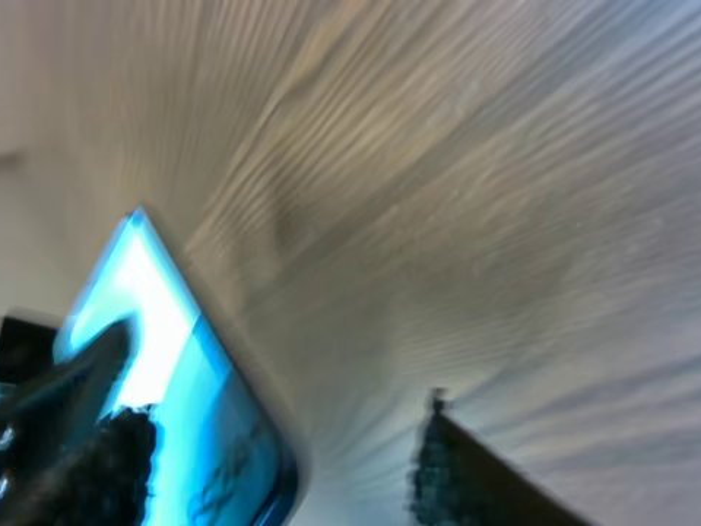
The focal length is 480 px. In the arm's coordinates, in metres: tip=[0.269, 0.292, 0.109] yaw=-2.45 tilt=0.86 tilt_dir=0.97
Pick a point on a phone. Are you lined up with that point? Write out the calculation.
Phone: pixel (224, 475)
Going straight down, the gripper lands at: (291, 435)
Error right in the image: about -0.009 m
Error up in the image: about -0.014 m
Image right, in the arm's axes = (cos(yaw), sin(yaw)) = (cos(-2.45), sin(-2.45)) = (-0.770, -0.638)
Image up, in the arm's axes = (-sin(yaw), cos(yaw)) = (0.638, -0.770)
Move = error right * image right + error up * image up = -0.009 * (-0.770, -0.638) + (-0.014) * (0.638, -0.770) = (-0.002, 0.017) m
Target = tip + move = (0.269, 0.292) + (-0.002, 0.017) = (0.267, 0.309) m
Distance to move = sqrt((-0.002)^2 + 0.017^2) = 0.017 m
Lined up (within 0.02 m)? 0.017 < 0.02, so yes
